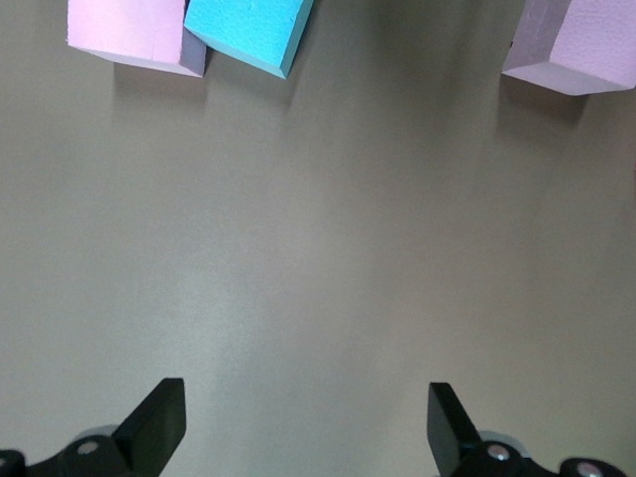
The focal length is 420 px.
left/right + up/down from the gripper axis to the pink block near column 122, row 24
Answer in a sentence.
The alignment correction needed for the pink block near column 122, row 24 in gripper coordinates is 10.9 centimeters left and 18.2 centimeters up.

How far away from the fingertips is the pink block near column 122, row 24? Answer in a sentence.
The straight-line distance between the gripper tips and the pink block near column 122, row 24 is 22.8 centimeters.

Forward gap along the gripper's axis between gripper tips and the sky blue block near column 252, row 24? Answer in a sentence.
The along-axis distance from the fingertips to the sky blue block near column 252, row 24 works out to 8.6 centimeters.

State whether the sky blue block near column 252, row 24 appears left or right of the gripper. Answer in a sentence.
From the hand's current position, the sky blue block near column 252, row 24 is to the left.

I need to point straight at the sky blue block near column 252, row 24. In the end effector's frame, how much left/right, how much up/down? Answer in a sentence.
Aligning the claw with the sky blue block near column 252, row 24 in the gripper frame takes 3.6 centimeters left and 18.2 centimeters up.

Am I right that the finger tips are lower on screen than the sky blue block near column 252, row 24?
Yes.

